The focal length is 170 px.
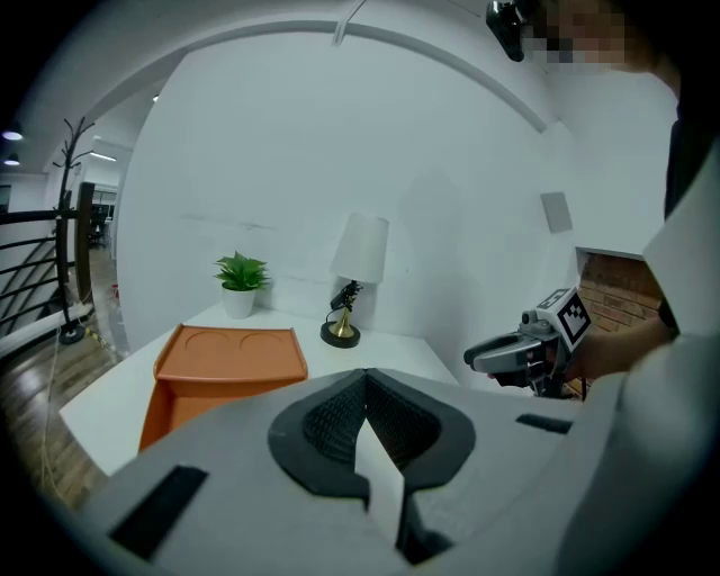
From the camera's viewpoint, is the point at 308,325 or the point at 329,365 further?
the point at 308,325

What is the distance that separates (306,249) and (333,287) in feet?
0.539

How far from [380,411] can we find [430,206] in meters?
0.659

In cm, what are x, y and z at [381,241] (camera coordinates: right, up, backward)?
(6.0, 12.4, -45.2)

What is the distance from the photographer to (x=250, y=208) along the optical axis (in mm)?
513

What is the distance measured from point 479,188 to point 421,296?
0.529 metres

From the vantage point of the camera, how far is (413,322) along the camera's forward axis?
666mm

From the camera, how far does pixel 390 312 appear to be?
0.646 metres

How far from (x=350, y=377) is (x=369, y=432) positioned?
0.251 m

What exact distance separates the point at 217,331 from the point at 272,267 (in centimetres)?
32.8

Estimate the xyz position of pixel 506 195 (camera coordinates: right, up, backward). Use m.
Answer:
(0.681, 0.426, -0.584)

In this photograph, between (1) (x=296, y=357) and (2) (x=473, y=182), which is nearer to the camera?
(1) (x=296, y=357)

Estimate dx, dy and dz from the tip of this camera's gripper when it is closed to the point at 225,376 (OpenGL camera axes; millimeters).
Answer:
(-212, -83, -90)

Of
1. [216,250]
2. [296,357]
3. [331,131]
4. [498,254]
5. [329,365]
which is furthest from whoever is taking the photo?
[498,254]

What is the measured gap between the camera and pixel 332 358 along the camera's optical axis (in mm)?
433

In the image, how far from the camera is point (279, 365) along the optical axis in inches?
10.46

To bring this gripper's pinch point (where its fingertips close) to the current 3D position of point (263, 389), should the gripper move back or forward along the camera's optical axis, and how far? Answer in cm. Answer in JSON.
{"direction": "forward", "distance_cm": 13.0}

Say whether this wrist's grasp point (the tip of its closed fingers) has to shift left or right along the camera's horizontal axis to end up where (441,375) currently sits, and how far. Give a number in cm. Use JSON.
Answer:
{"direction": "right", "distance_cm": 24.2}

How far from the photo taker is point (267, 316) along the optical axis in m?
0.537

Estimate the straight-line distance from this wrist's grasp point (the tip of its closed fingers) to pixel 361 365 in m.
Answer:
0.363

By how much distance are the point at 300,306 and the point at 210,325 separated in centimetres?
30.4

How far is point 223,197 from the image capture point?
49.0 centimetres

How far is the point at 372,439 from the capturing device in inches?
9.16

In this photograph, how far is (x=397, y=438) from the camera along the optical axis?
2.85 inches

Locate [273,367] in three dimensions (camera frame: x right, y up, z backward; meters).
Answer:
(-0.147, -0.138, -0.256)

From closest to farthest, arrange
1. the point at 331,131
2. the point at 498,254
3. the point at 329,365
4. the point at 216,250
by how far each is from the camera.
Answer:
the point at 329,365, the point at 331,131, the point at 216,250, the point at 498,254

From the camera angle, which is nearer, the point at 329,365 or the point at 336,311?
the point at 329,365
